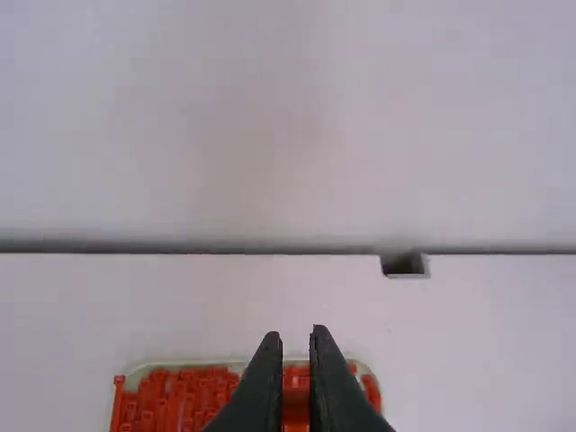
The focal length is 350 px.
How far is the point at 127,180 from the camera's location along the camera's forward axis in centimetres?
31.3

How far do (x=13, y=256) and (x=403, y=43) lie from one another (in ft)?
1.401

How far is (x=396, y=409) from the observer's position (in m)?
0.372

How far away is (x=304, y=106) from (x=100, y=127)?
148 millimetres

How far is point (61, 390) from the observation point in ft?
1.070

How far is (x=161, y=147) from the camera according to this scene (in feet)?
0.906

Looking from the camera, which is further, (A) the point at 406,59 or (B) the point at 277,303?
(B) the point at 277,303

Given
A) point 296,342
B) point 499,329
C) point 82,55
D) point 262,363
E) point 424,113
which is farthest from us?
point 499,329

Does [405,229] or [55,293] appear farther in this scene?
[405,229]

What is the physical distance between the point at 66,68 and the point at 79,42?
24mm

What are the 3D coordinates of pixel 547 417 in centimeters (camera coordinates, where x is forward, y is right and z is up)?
(39.6, 28.6, -22.5)

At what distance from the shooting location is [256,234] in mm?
424

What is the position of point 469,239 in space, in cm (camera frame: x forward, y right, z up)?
(47.9, 23.8, -2.8)

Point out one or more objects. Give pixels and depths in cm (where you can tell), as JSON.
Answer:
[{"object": "tray", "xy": [181, 365], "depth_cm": 34.6}, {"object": "cable tie", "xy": [296, 409]}]

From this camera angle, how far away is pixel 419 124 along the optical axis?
0.891 ft

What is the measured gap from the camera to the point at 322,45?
8.08 inches

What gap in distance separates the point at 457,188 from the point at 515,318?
0.214 metres

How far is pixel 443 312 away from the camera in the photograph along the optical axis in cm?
43.2
